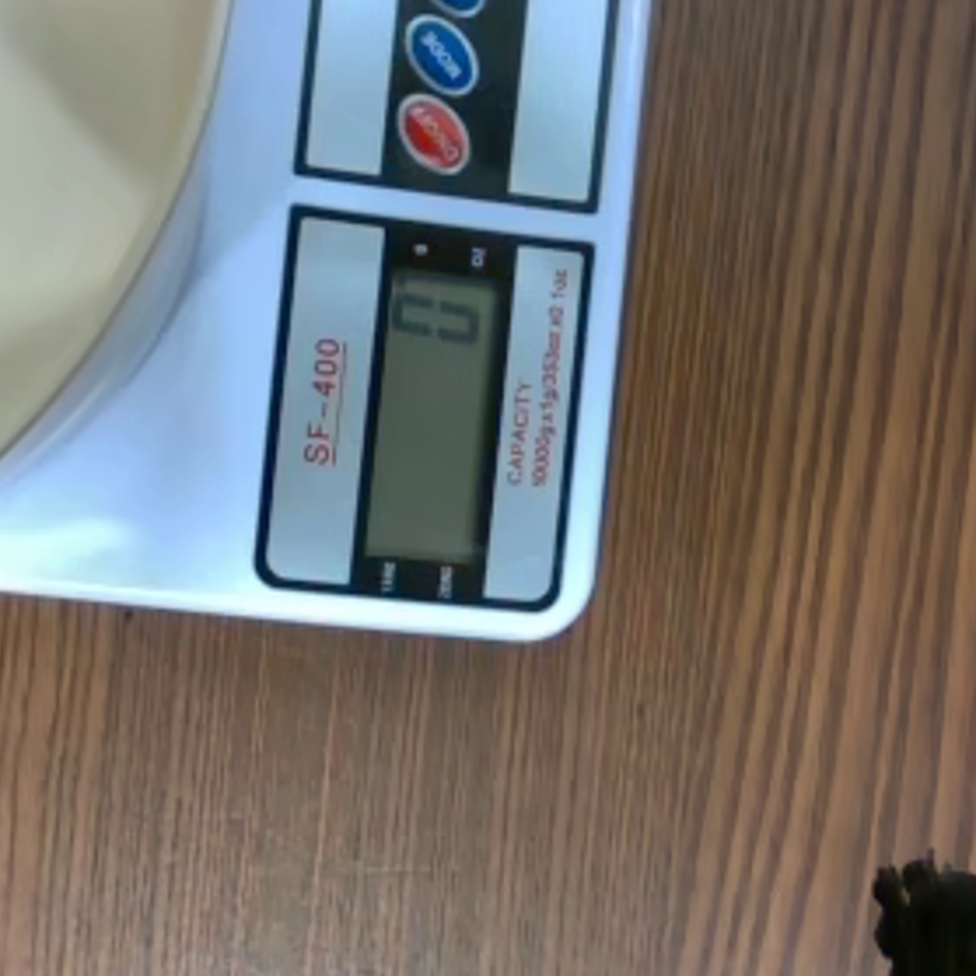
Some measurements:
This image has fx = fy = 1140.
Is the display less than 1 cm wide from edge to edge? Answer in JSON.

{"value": false}

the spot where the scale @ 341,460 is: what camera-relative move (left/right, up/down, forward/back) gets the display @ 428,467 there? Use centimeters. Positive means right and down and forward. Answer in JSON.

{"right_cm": -1.6, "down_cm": -0.1, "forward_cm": -0.2}

